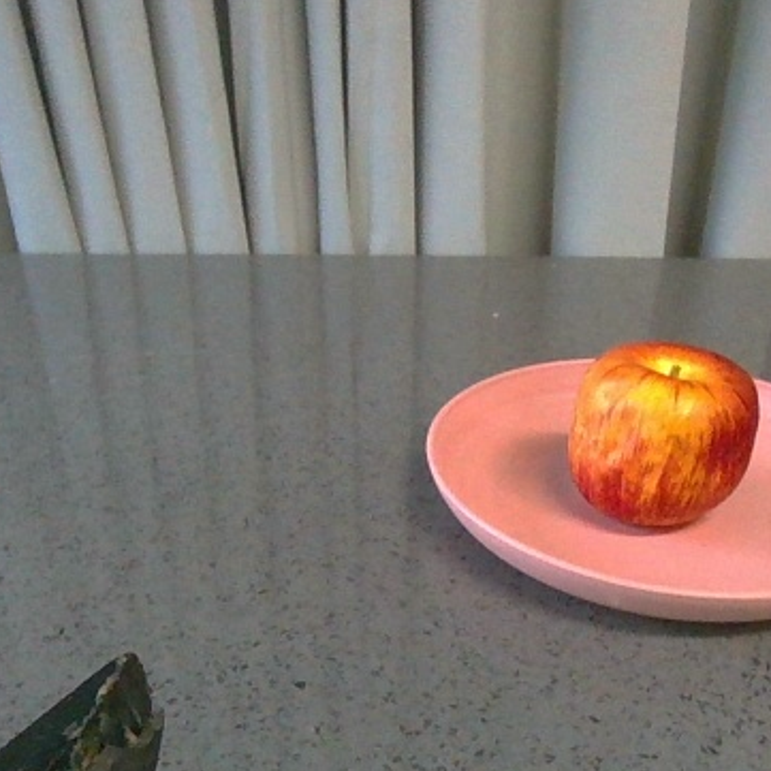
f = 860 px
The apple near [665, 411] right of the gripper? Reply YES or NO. YES
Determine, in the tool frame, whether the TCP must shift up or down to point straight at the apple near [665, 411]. down
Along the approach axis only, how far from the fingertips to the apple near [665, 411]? approx. 20 centimetres
